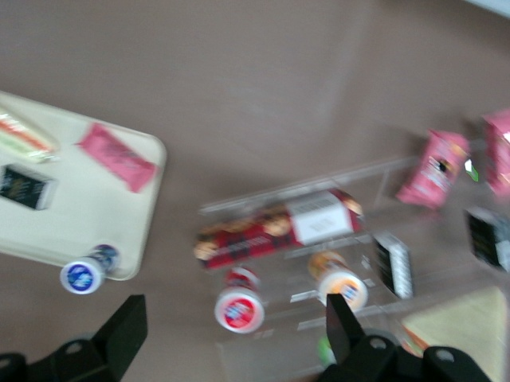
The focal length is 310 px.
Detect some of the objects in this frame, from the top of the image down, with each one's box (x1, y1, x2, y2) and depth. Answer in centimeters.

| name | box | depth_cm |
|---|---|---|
| white tray | [0, 92, 166, 280] | 53.0 |
| pink snack packet | [78, 123, 156, 193] | 47.8 |
| pink snack packet | [396, 131, 469, 209] | 46.5 |
| clear plastic organizer | [200, 140, 510, 382] | 55.4 |
| black small box | [0, 164, 56, 210] | 51.5 |
| red cookie package | [194, 189, 362, 268] | 43.1 |
| black small box | [465, 207, 510, 271] | 41.4 |
| black small box | [374, 232, 414, 298] | 41.0 |
| white cap bottle | [60, 244, 119, 294] | 46.5 |
| white cap bottle | [308, 251, 368, 312] | 39.5 |
| white cap bottle | [214, 267, 265, 333] | 38.6 |

